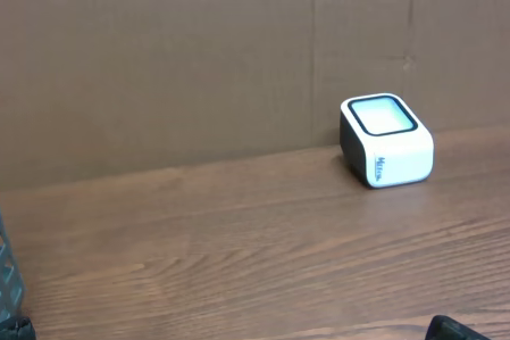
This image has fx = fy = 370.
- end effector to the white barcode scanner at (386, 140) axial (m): 0.385
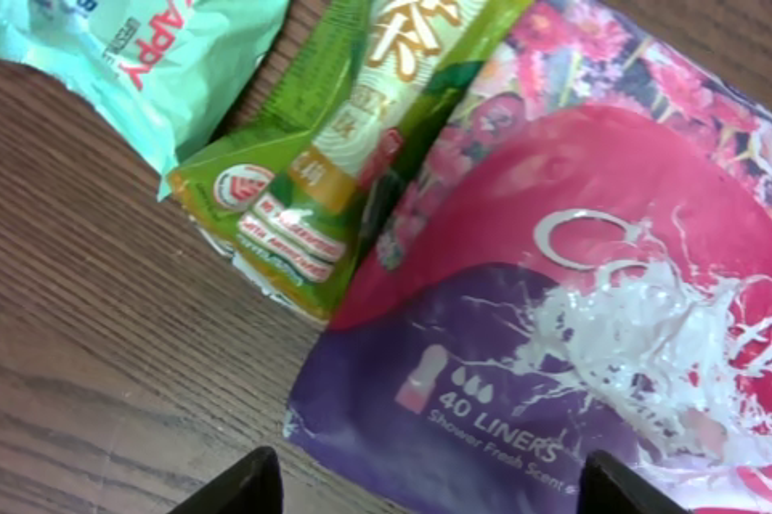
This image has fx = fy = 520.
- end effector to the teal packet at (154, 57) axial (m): 0.070
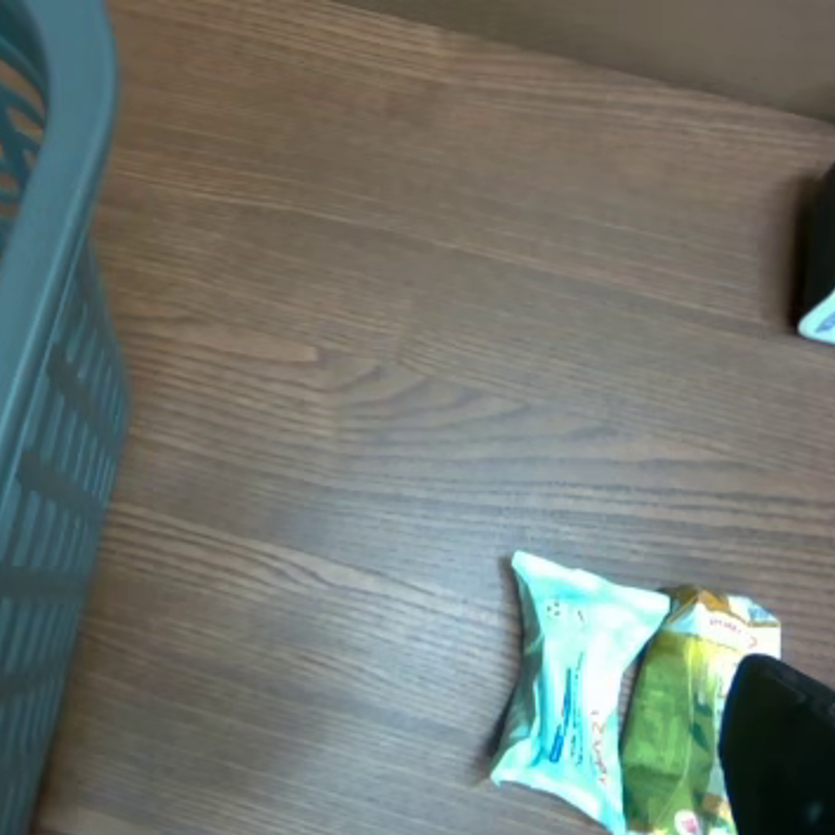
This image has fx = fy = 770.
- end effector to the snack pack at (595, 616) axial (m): 0.258
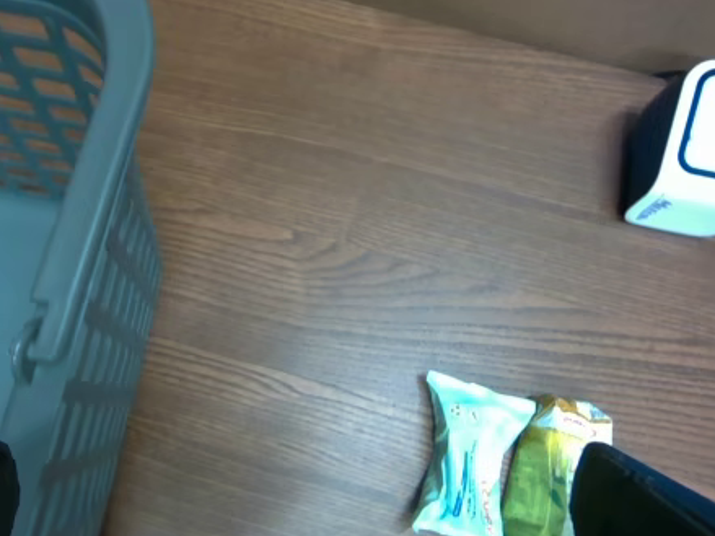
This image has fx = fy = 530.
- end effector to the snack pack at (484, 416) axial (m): 0.257
